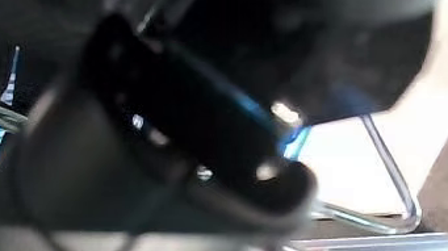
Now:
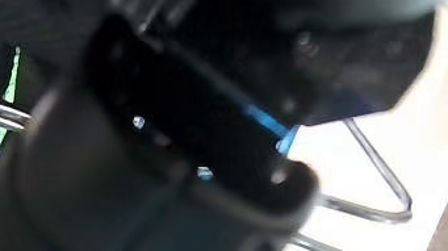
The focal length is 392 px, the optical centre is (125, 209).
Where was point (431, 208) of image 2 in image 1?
[427, 150]
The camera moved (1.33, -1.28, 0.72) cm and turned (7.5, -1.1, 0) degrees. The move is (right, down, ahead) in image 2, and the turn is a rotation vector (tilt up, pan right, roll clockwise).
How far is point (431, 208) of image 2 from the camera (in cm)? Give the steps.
Match in image 1: (427, 150)
Lens distortion: small
Without the rotation = (427, 150) rotated by (-7.5, 1.1, 0) degrees = (436, 201)
Parallax in y = 201 - 208 = -7 px, too small to triangulate
Depth by eye ≈ 67.5 cm
